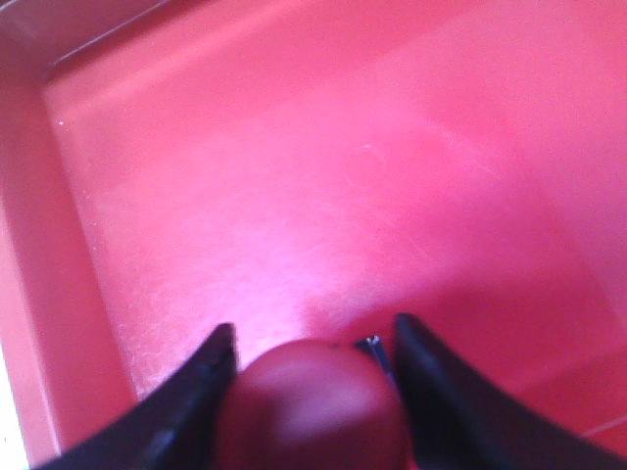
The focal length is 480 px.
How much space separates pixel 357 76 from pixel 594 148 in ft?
0.28

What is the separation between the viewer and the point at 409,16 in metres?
0.18

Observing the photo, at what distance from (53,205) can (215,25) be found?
98 millimetres

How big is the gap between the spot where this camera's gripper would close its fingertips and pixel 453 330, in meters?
0.06

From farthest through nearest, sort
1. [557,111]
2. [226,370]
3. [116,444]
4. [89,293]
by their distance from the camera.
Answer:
1. [89,293]
2. [557,111]
3. [226,370]
4. [116,444]

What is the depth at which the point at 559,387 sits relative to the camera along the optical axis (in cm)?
15.1

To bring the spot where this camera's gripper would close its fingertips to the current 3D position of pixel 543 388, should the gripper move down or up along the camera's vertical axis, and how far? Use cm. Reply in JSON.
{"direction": "down", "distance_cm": 1.9}

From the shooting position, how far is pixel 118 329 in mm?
186

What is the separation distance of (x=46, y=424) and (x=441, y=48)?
18.7cm

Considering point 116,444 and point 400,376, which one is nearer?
point 116,444

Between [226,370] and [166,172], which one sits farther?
[166,172]

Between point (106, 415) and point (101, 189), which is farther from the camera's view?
point (101, 189)

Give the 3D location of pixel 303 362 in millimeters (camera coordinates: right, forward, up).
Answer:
(-1, 89, -26)

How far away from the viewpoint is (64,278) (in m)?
0.18

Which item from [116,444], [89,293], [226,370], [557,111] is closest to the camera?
[116,444]

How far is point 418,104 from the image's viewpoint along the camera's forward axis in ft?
0.58

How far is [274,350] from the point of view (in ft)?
0.31

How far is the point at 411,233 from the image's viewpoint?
0.17 metres

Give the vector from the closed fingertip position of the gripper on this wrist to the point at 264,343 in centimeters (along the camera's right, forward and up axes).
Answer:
(-2.0, 5.7, -1.1)

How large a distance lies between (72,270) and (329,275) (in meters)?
0.10

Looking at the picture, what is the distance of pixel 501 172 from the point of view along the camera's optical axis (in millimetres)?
168

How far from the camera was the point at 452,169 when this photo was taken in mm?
171

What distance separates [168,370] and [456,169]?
0.13 m

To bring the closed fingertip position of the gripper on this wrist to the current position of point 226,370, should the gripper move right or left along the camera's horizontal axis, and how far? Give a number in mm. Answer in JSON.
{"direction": "left", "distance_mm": 19}

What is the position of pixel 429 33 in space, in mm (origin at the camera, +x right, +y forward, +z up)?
(45, 182, 71)

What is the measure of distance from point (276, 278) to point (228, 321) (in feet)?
0.08

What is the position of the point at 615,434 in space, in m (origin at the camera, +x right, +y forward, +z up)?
(0.089, 0.141, -0.061)
